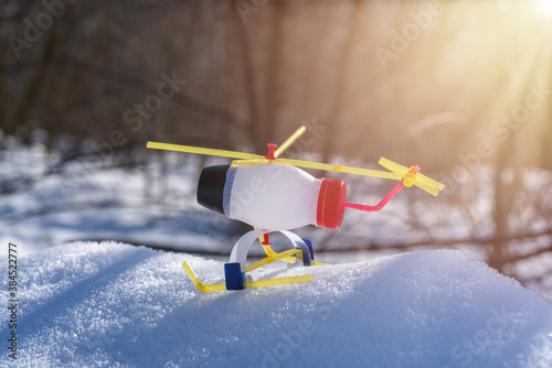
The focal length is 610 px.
(1) How far back from the lens is the white plastic bottle?
Solution: About 46.0 centimetres.
(2) i need the depth for the yellow landing skid at column 245, row 283
Solution: About 46.0 centimetres.
(3) Find the depth of the point at column 421, row 315.
Solution: About 39.1 centimetres.
(4) From this vantage point, how far off is the red plastic piece at column 331, row 203?
Solution: About 45.2 centimetres.
(5) what is distance of the black bottle cap at column 212, row 187 to the camera
Solution: About 47.6 centimetres.
